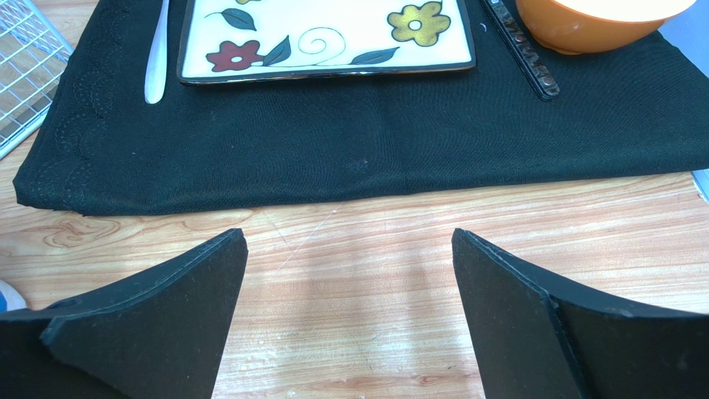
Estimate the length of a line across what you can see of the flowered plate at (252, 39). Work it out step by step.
True size ~ 21.2 cm
Edges: (181, 41), (472, 41)
Apparent size = 472 - 181 = 291 px
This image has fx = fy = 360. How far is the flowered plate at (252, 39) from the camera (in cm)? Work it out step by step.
Depth = focal length * true size / apparent size = 360 * 21.2 / 291 = 26.2 cm
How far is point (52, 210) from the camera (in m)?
0.230
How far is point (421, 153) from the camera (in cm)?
23.1
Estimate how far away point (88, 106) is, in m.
0.240
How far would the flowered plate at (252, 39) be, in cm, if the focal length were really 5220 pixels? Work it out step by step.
Depth = focal length * true size / apparent size = 5220 * 21.2 / 291 = 380.3 cm
